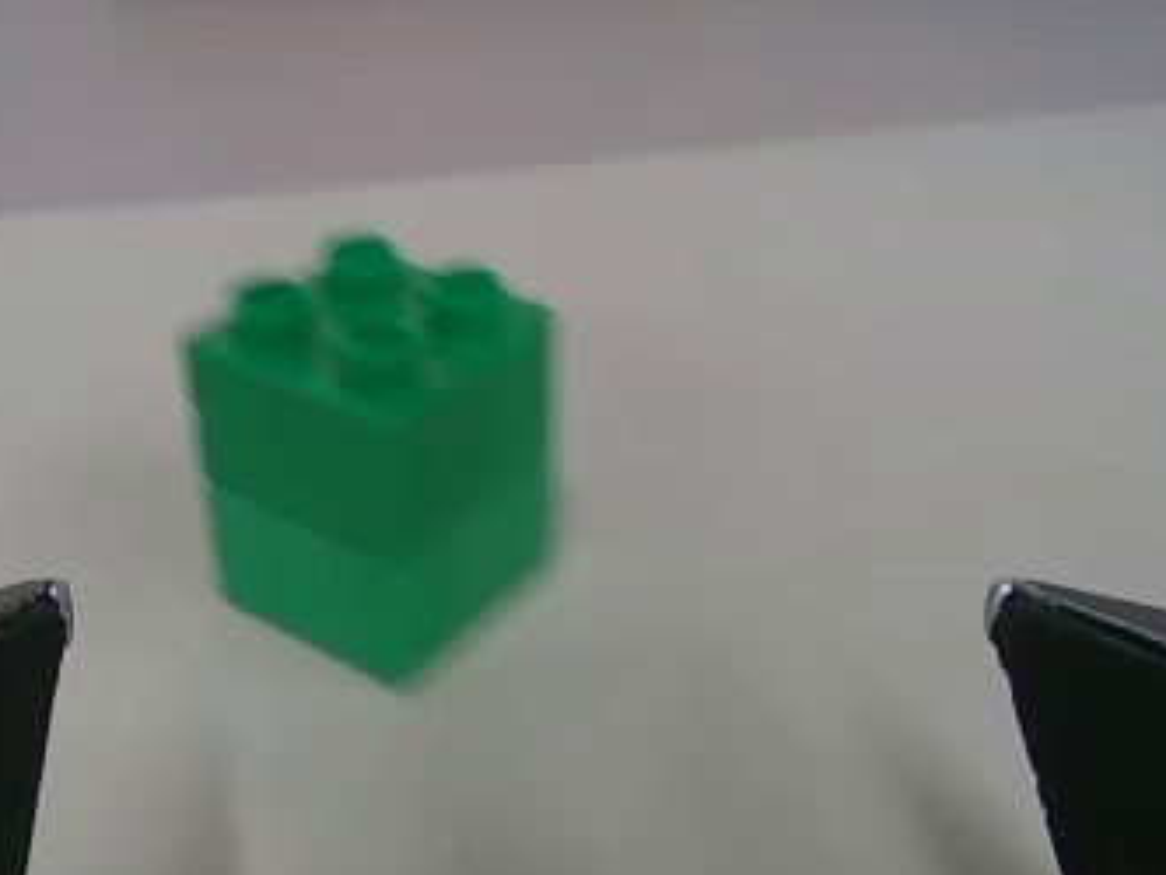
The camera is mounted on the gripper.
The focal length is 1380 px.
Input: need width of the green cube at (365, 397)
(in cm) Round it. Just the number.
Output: 4
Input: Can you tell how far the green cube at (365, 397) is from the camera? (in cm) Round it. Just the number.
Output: 14
